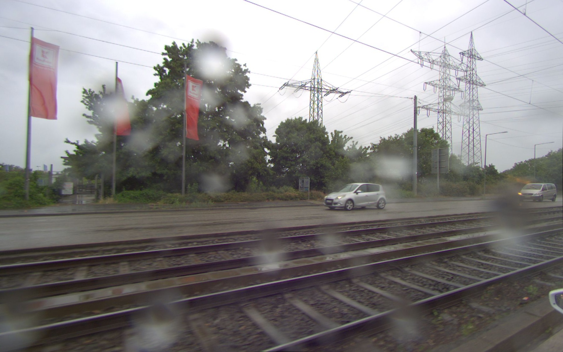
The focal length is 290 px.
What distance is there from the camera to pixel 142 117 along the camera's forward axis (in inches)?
1025

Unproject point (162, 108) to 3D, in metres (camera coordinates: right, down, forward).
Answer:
(-10.50, -5.81, 24.93)

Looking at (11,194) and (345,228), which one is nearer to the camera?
(345,228)

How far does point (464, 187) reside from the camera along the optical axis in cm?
3816

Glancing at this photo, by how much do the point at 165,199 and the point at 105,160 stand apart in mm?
7043

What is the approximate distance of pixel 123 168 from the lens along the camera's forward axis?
2708 cm

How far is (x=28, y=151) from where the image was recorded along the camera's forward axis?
651 inches

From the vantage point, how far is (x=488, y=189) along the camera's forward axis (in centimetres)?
4327

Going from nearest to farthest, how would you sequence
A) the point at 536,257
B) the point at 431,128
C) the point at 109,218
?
the point at 536,257, the point at 109,218, the point at 431,128

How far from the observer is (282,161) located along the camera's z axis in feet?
97.7

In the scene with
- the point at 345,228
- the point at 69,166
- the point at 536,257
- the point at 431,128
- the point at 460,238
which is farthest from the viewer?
the point at 431,128

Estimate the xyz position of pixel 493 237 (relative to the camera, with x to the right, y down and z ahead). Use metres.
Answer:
(6.25, 1.70, 8.59)

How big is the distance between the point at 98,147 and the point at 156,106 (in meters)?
6.36

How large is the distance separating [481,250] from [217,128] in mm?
27111

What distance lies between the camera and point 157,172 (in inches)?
1121

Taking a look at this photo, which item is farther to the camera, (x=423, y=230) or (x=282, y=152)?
(x=282, y=152)

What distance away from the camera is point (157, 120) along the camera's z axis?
84.0ft

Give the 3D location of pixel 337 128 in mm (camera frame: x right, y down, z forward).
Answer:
(6904, -6071, 37131)

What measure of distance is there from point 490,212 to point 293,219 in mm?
11000

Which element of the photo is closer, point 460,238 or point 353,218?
point 460,238

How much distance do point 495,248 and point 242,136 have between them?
24274 mm

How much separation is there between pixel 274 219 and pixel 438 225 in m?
6.23

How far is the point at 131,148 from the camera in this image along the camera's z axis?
22.8 meters
